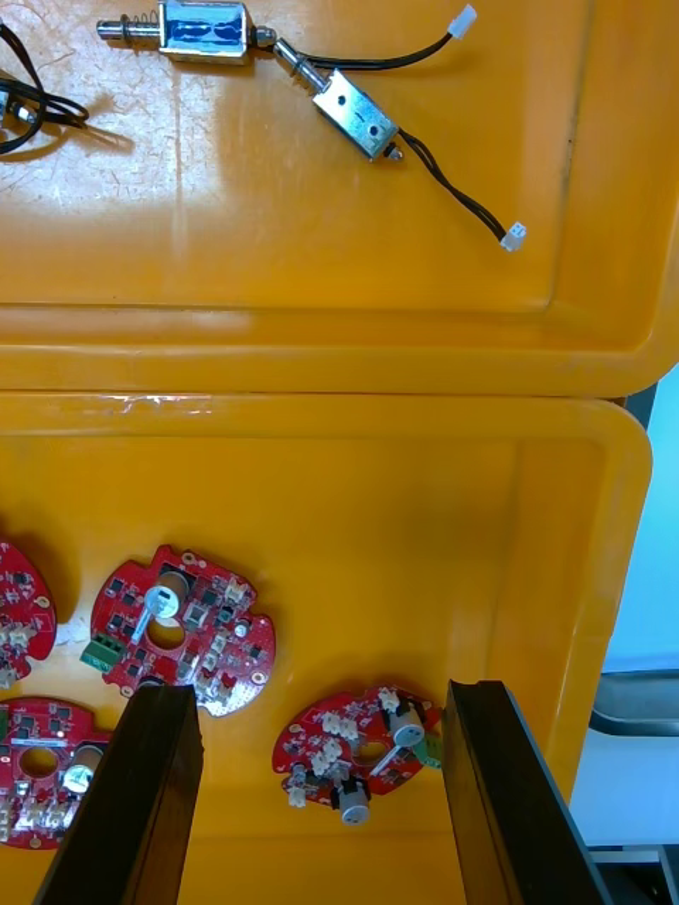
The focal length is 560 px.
<question>Is the width of the green connector @ column 102, row 652 above 3 centimetres? (Y/N)</question>
<answer>N</answer>
